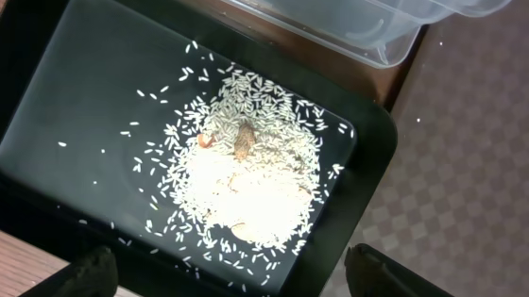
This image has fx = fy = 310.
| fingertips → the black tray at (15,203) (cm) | 21.3 |
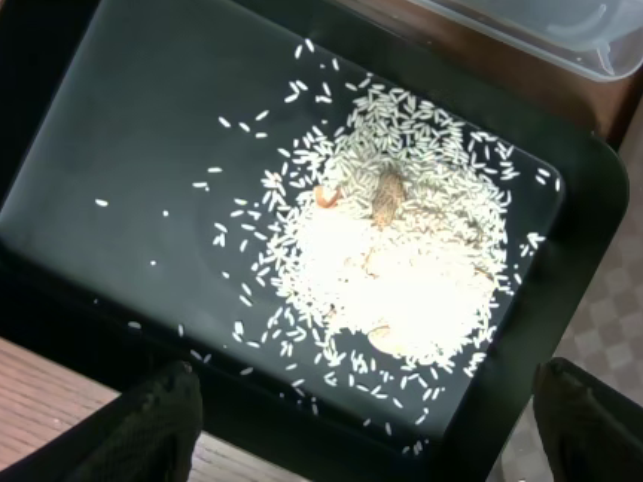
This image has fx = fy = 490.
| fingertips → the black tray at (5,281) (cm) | 22.2 |
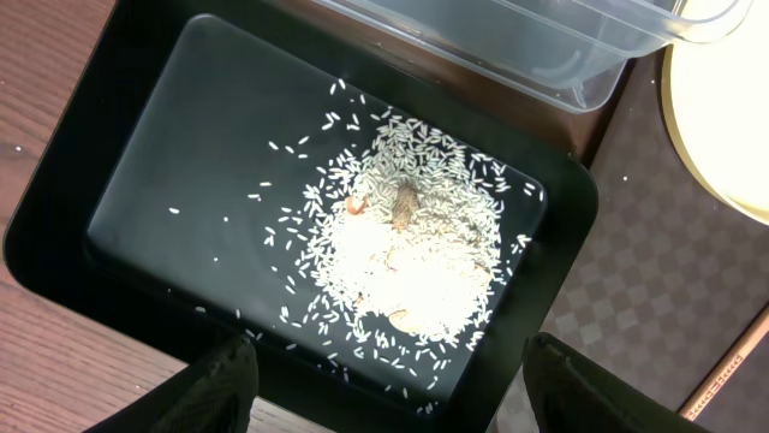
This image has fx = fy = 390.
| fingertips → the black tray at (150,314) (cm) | 19.3 |
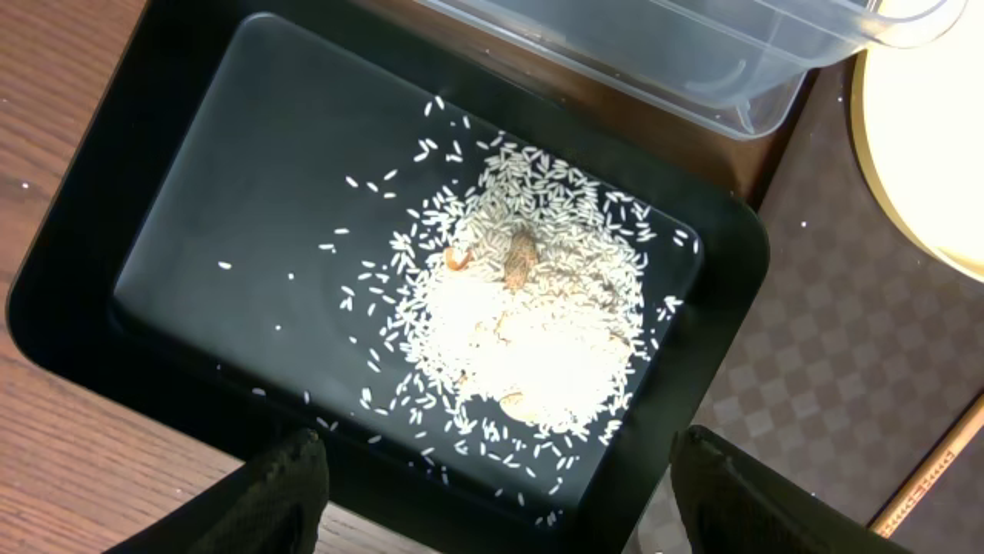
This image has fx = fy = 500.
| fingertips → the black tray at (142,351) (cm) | 21.8 |
